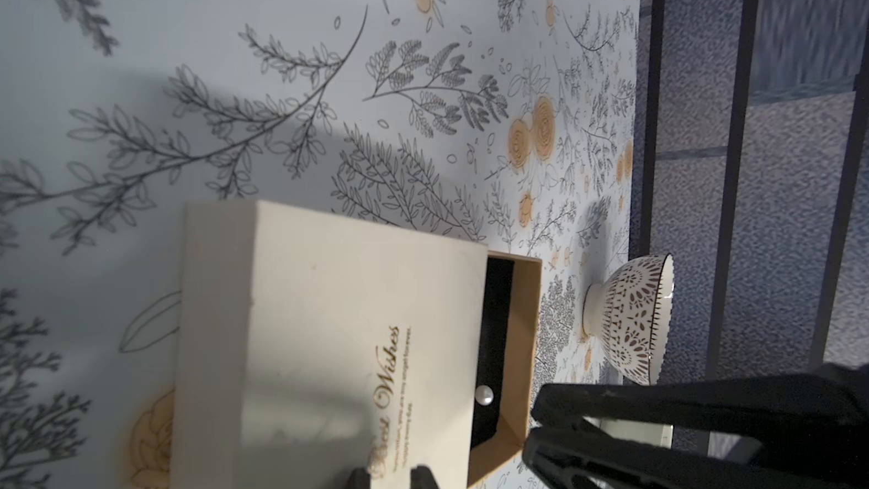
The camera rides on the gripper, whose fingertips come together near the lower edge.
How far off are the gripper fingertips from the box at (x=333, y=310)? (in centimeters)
4.6 centimeters
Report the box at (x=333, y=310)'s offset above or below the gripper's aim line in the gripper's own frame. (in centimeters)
up: 4.4 centimeters
